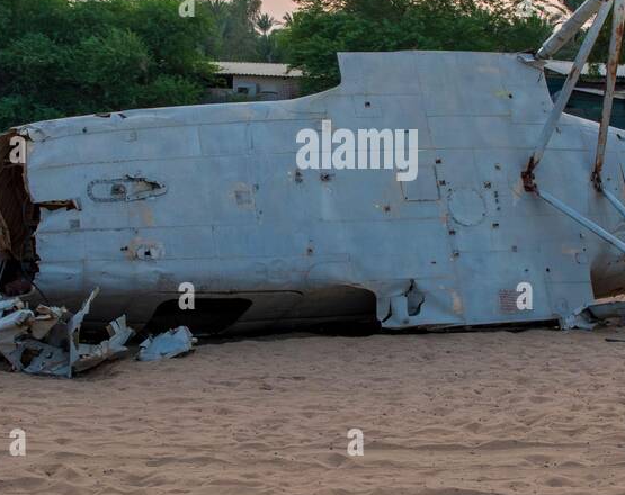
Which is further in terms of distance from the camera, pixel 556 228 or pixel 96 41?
pixel 96 41

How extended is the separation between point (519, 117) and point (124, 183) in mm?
3770

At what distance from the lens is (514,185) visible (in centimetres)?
1070

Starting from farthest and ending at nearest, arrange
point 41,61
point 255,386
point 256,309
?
1. point 41,61
2. point 256,309
3. point 255,386

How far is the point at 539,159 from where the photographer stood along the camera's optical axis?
10.7m

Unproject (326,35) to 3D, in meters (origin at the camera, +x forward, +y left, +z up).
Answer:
(34.67, -0.40, 6.29)

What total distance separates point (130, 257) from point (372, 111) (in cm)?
257

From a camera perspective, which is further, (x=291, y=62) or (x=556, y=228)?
(x=291, y=62)

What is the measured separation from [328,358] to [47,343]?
7.25ft

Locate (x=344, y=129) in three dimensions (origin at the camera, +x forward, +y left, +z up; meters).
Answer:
(10.47, -0.28, 1.05)

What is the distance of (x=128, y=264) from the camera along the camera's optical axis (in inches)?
385

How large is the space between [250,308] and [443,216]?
6.18 feet

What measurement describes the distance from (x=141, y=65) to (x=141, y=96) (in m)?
0.84

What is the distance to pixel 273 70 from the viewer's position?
51344mm

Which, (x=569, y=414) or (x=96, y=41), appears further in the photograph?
(x=96, y=41)

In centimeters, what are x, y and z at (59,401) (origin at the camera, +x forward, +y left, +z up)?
(821, 174, -105)

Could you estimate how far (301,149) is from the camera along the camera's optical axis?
10283mm

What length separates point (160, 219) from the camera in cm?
982

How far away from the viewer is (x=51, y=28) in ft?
107

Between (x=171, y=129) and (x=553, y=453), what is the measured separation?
488 centimetres

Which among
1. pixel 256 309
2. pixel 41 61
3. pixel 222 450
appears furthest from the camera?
pixel 41 61

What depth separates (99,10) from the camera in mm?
32709

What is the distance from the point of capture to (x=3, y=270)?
1037 centimetres
